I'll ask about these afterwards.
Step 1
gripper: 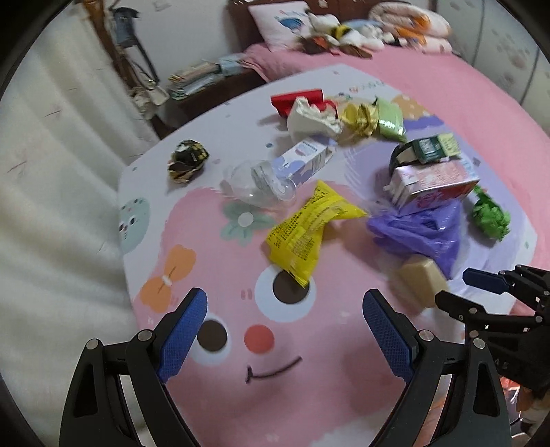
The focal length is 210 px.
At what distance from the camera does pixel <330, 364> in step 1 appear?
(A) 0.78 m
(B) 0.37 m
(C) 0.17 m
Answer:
(C)
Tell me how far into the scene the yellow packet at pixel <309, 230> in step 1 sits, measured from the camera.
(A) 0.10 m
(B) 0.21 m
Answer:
(B)
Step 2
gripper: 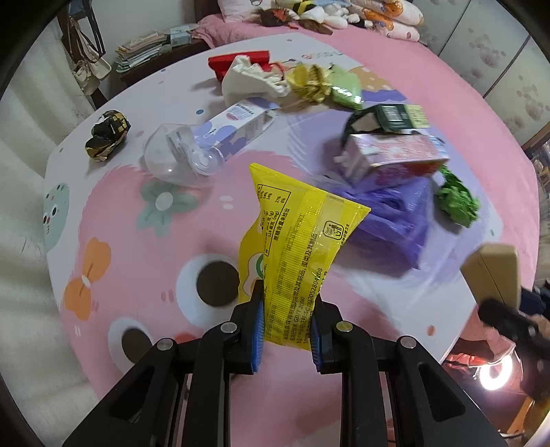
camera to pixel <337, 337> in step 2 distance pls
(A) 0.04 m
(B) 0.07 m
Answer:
(B)
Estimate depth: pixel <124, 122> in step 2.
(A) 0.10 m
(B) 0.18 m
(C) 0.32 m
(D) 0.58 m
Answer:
(B)
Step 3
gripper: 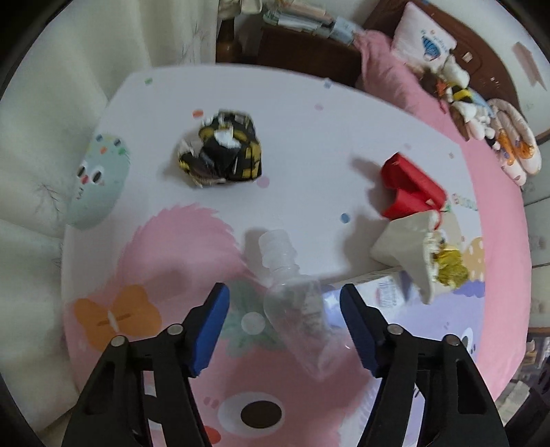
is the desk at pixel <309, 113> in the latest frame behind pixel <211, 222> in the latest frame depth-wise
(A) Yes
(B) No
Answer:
(A)
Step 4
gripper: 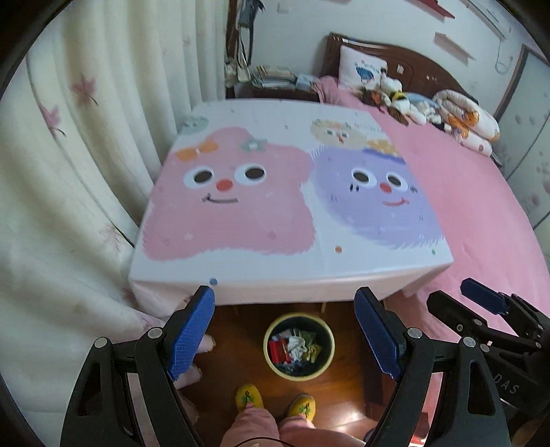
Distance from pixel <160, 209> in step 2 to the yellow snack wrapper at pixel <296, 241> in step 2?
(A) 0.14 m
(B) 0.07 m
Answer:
(A)
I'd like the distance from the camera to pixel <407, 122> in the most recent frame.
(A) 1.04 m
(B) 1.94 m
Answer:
(A)
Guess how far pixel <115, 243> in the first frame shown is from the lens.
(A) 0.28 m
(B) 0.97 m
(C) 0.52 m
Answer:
(A)
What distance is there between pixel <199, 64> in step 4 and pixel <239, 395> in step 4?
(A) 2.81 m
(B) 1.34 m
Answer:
(B)
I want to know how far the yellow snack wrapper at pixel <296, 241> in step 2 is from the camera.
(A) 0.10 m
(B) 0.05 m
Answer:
(A)
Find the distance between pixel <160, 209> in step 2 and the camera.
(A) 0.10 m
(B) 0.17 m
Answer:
(B)
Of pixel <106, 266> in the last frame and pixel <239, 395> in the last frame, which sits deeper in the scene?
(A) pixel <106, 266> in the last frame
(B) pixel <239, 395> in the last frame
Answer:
(B)
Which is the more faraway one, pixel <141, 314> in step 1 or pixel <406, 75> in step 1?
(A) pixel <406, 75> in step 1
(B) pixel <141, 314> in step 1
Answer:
(A)
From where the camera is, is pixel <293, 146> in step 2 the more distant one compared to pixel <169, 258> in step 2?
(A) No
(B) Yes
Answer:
(B)
